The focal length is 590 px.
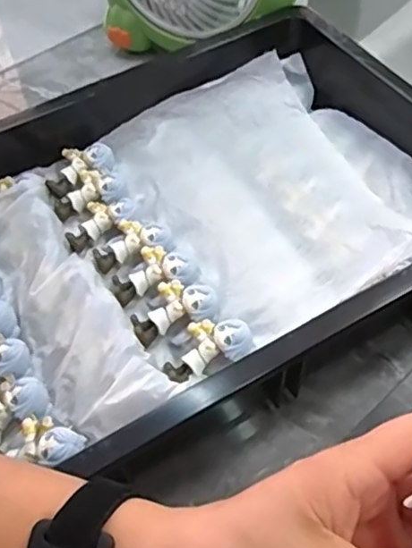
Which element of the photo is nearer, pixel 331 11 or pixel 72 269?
pixel 72 269

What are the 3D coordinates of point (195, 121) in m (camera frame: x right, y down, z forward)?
(-0.010, -0.142, 0.548)

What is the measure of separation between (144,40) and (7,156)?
246mm

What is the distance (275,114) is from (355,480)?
40.0 centimetres

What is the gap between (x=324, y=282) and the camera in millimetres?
445

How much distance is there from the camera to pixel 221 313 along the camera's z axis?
43.5 cm

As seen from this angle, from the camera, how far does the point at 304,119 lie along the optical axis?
543 millimetres

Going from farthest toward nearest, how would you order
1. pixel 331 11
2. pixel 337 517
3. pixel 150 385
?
1. pixel 331 11
2. pixel 150 385
3. pixel 337 517

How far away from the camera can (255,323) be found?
1.407 ft

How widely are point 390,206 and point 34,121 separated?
30.8 cm

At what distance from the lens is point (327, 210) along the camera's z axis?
49.0cm

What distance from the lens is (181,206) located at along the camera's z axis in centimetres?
50.0

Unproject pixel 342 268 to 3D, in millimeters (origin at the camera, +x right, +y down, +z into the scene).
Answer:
(103, -4, 451)

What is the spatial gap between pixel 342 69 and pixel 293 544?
1.603 feet

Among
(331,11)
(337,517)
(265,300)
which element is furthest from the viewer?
(331,11)

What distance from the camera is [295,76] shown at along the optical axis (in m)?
0.582

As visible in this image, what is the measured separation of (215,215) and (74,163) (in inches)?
5.40

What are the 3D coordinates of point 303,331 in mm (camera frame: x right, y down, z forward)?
(59, 35, 360)

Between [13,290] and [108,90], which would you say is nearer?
[13,290]

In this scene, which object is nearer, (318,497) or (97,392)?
(318,497)

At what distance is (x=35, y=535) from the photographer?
236mm

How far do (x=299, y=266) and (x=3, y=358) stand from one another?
0.743 ft

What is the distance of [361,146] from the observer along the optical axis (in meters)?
0.525
